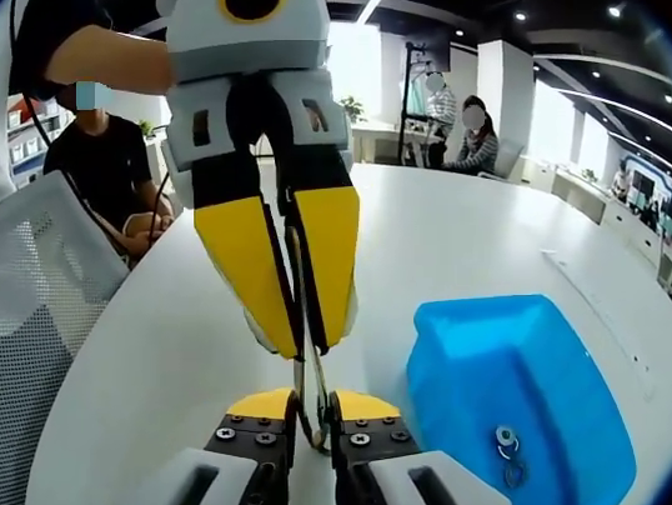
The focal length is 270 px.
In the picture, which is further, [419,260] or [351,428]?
[419,260]

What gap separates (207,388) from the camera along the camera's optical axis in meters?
0.138

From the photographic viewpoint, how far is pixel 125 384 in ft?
0.405

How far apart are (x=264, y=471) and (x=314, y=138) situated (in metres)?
0.107

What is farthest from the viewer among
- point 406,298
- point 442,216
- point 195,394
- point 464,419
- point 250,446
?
point 442,216

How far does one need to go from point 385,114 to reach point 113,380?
172.31 inches

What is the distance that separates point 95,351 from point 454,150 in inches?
114.61

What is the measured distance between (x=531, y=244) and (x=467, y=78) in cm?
454.0

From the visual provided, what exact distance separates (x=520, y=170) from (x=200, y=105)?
4.089 meters

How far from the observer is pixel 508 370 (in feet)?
0.505

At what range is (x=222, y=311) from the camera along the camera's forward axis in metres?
0.199

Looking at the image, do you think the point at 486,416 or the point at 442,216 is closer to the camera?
the point at 486,416

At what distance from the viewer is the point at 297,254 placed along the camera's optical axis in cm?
7.7

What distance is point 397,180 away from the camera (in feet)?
1.847

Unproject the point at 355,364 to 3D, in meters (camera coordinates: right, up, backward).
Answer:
(0.014, -0.074, -0.165)

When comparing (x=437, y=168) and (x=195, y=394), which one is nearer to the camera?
(x=195, y=394)

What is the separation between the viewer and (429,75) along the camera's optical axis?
1.459 m

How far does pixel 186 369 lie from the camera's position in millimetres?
147

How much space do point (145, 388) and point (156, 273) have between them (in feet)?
0.480

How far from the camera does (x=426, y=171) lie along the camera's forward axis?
0.681 m

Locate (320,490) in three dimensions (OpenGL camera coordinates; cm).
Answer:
(-0.5, -11.8, -9.1)

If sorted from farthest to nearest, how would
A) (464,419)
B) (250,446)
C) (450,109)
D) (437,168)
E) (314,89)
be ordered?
(437,168) → (450,109) → (314,89) → (464,419) → (250,446)

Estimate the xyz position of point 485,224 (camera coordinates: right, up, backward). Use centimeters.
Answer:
(25.2, 5.1, -39.3)
